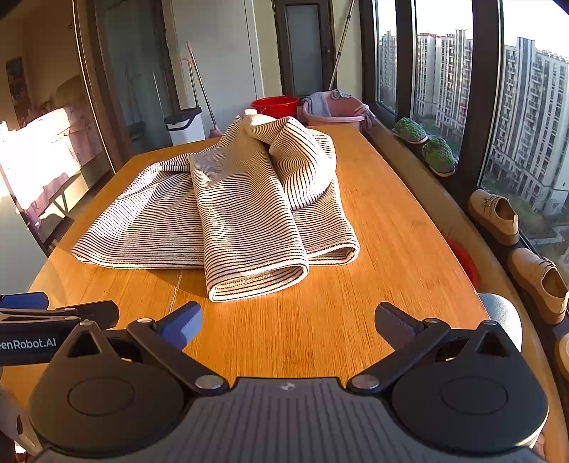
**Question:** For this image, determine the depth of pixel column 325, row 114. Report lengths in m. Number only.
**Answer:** 1.700

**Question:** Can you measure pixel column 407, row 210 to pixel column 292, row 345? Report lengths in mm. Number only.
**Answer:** 206

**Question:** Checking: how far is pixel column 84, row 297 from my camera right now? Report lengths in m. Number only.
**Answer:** 0.225

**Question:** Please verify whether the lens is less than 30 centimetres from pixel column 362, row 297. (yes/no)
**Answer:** yes

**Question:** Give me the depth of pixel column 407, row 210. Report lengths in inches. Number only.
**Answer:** 11.3

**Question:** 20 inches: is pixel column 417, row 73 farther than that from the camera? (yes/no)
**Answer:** yes

